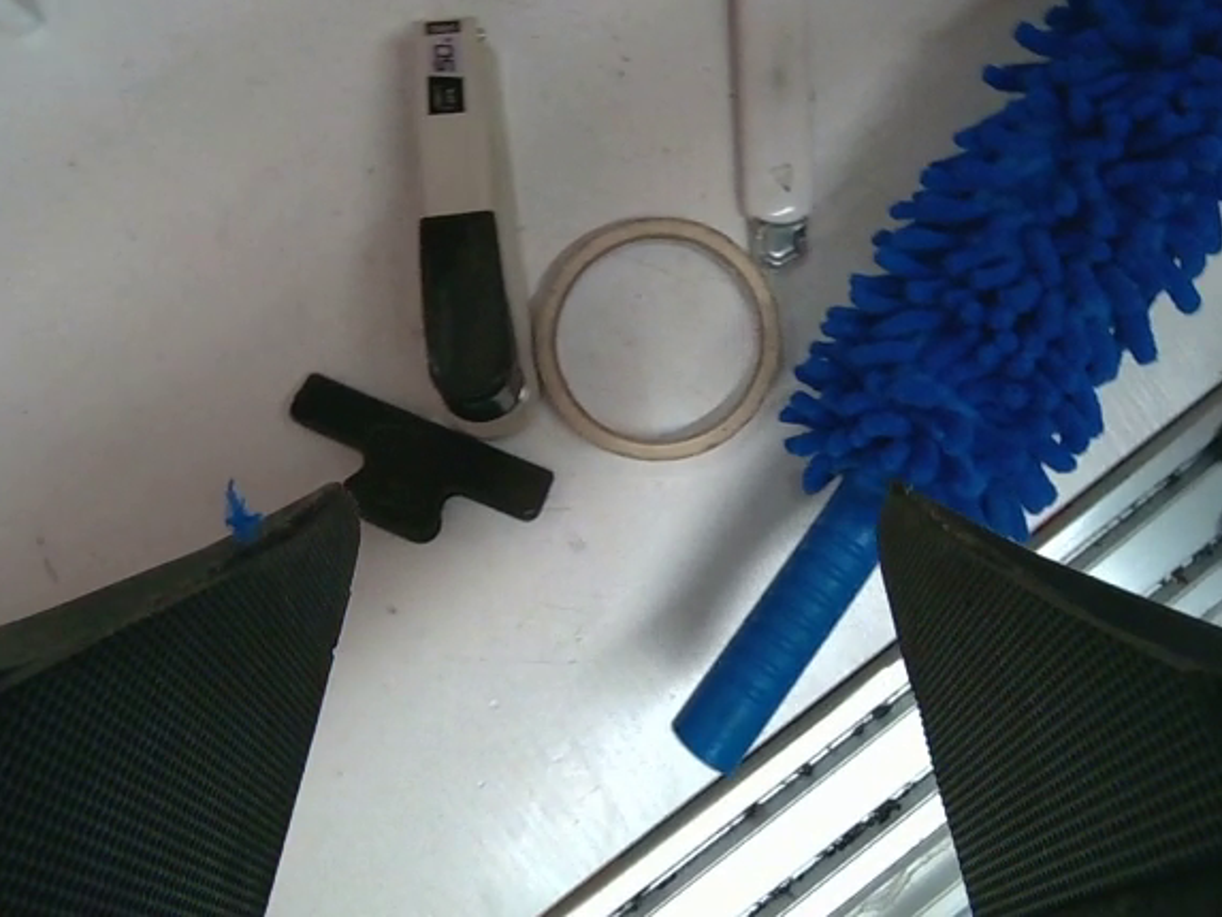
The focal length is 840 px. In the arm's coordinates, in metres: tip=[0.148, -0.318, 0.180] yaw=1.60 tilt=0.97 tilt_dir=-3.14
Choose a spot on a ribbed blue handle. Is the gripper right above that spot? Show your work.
Ribbed blue handle: at (830, 564)
Where the gripper would land: (604, 492)
Offset right in the image: about 0.068 m
Offset up in the image: about -0.021 m
Image right, in the arm's axes = (cos(yaw), sin(yaw)) = (cos(1.60), sin(1.60)) = (-0.029, 1.000)
Image up, in the arm's axes = (-sin(yaw), cos(yaw)) = (-1.000, -0.029)
Move = offset right * image right + offset up * image up = 0.068 * (-0.029, 1.000) + (-0.021) * (-1.000, -0.029) = (0.019, 0.069) m
Target = tip + move = (0.148, -0.318) + (0.019, 0.069) = (0.167, -0.249) m
Length of the move = sqrt(0.019^2 + 0.069^2) = 0.072 m
Lined up (within 0.02 m)? 0.072 >= 0.02, so no
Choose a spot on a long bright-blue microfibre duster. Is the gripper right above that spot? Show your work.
Long bright-blue microfibre duster: at (1039, 244)
Where the gripper would land: (604, 492)
Offset right in the image: about 0.129 m
Offset up in the image: about 0.074 m
Image right, in the arm's axes = (cos(yaw), sin(yaw)) = (cos(1.60), sin(1.60)) = (-0.029, 1.000)
Image up, in the arm's axes = (-sin(yaw), cos(yaw)) = (-1.000, -0.029)
Move = offset right * image right + offset up * image up = 0.129 * (-0.029, 1.000) + 0.074 * (-1.000, -0.029) = (-0.078, 0.127) m
Target = tip + move = (0.148, -0.318) + (-0.078, 0.127) = (0.070, -0.191) m
Length of the move = sqrt((-0.078)^2 + 0.127^2) = 0.149 m
Lined up (within 0.02 m)? 0.149 >= 0.02, so no
